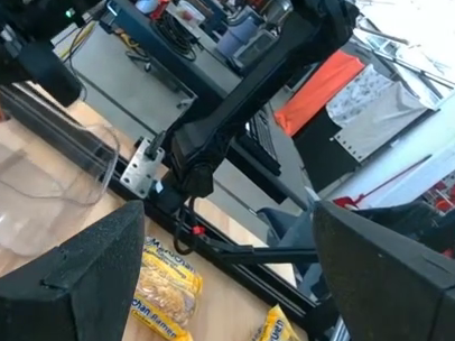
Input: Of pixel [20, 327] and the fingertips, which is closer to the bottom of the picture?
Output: pixel [20, 327]
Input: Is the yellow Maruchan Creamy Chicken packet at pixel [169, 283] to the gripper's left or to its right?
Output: left
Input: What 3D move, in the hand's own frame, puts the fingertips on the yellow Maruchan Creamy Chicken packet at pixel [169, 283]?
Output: 0.045 meters to the left, 0.254 meters down and 0.275 meters forward
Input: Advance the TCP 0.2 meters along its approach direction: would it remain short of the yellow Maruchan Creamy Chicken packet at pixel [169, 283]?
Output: yes
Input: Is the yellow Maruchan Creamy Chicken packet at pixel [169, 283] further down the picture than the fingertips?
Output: yes
